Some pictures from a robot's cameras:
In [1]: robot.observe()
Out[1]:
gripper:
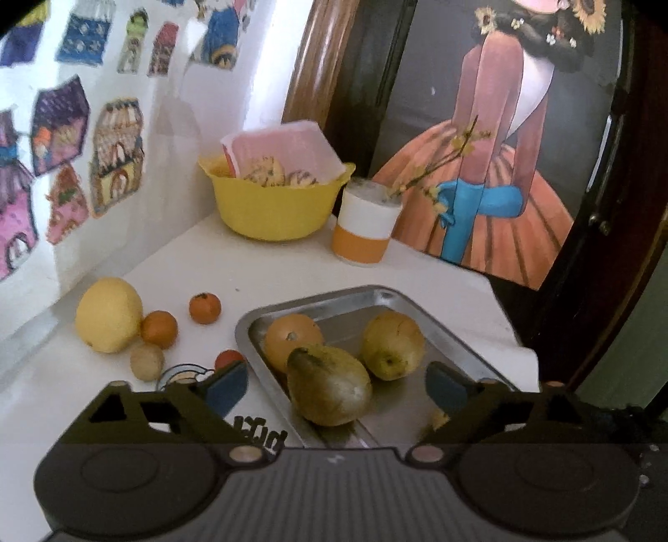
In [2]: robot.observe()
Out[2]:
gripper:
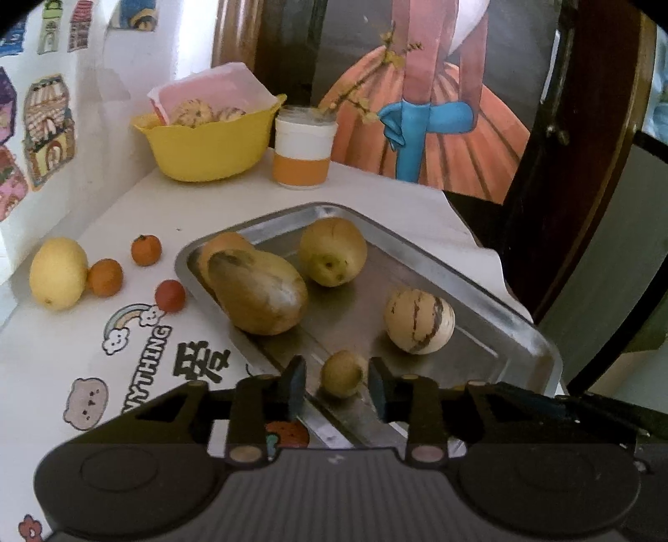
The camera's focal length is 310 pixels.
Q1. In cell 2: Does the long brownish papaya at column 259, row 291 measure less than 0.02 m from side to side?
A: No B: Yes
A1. A

